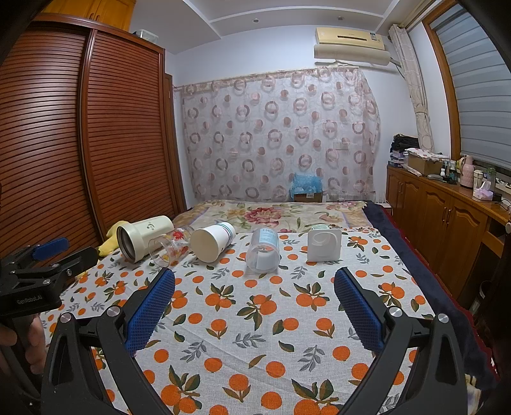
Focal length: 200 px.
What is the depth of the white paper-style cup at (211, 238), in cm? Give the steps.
Physical span: about 6.1 cm
Edges: (200, 228), (223, 249)
Span in the image = sqrt((223 - 200)^2 + (249 - 228)^2) = 31 px
Depth = focal length * physical span / span in the image = 200 * 6.1 / 31 = 39.4 cm
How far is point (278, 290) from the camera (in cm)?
29.0
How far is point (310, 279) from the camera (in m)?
0.305
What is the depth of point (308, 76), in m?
1.728
